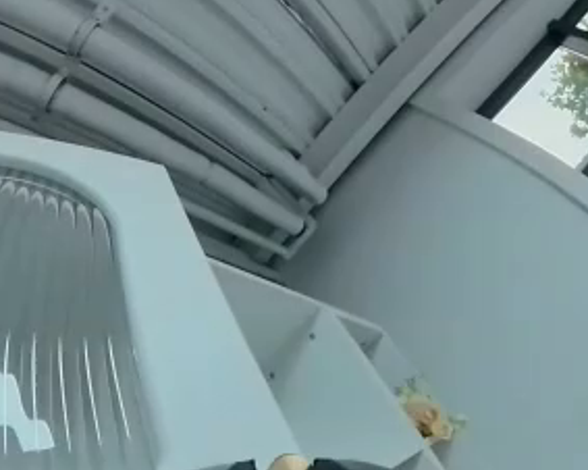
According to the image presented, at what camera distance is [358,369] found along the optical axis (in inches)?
20.34

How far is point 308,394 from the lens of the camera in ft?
1.788

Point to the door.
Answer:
(173, 310)

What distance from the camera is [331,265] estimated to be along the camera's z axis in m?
1.385

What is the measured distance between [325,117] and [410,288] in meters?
0.963

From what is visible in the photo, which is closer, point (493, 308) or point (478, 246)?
point (493, 308)

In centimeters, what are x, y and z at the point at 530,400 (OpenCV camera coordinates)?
(70.4, 43.9, 71.5)

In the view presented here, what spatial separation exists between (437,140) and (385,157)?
0.240m

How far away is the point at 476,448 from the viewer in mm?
734

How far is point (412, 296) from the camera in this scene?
109.8cm

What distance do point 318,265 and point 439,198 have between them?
0.579 m

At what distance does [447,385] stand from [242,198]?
934 millimetres

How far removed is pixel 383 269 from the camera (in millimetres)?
1220

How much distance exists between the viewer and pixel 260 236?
1317 millimetres

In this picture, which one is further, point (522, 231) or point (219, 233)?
point (219, 233)

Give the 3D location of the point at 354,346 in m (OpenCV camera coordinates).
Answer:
(0.113, 0.201, 0.548)

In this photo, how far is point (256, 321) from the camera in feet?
1.740

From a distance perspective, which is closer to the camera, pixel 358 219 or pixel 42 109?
pixel 42 109
